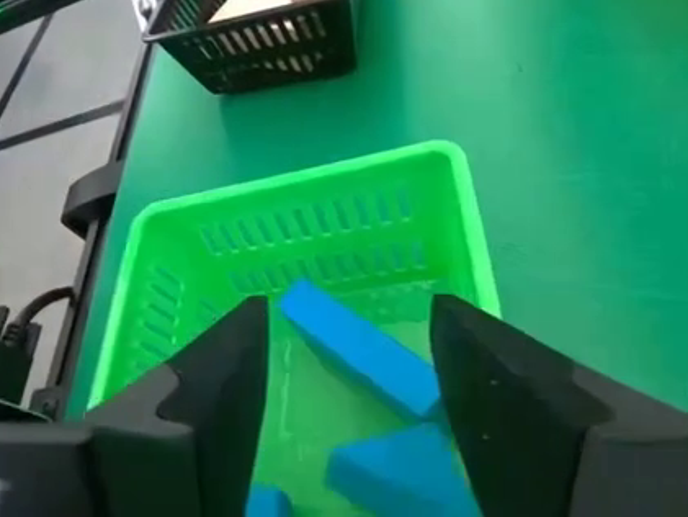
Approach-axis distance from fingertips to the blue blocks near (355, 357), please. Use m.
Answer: 0.038
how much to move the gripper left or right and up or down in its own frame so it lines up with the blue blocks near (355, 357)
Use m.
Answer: right: 0.007 and down: 0.036
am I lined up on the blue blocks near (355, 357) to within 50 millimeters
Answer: yes
